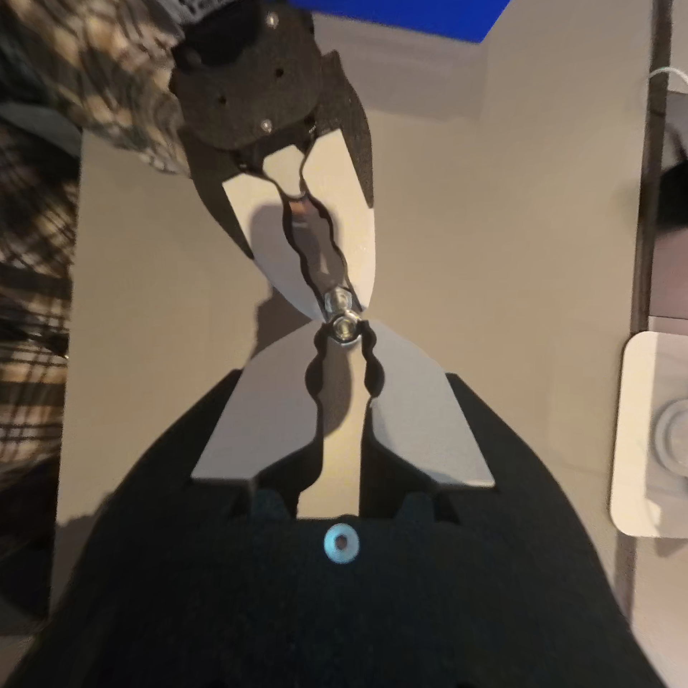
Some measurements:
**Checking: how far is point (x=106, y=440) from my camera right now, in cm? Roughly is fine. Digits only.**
27

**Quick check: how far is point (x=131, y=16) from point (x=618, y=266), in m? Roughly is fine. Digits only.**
0.49

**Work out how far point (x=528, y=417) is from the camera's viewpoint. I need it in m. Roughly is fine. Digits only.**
0.31

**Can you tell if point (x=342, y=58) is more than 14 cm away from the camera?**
Yes

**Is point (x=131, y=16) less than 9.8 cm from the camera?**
No

